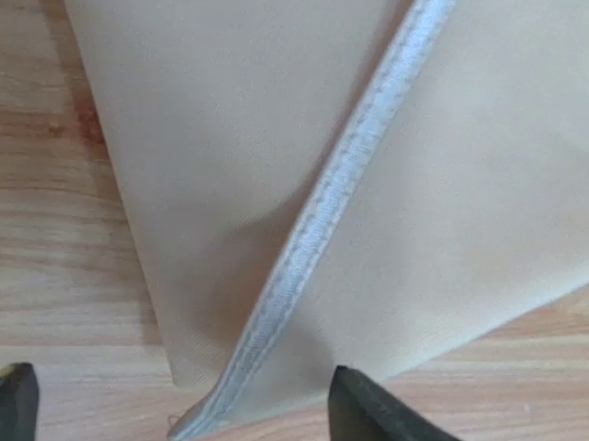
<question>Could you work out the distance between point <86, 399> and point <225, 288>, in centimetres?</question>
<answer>5.5 centimetres</answer>
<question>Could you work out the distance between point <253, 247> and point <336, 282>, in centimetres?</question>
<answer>1.8 centimetres</answer>
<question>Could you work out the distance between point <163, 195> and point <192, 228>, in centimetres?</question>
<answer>0.8 centimetres</answer>
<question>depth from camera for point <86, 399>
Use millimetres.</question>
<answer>175 millimetres</answer>
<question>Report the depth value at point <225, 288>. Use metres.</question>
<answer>0.148 metres</answer>
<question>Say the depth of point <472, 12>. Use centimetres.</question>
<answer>16.4 centimetres</answer>
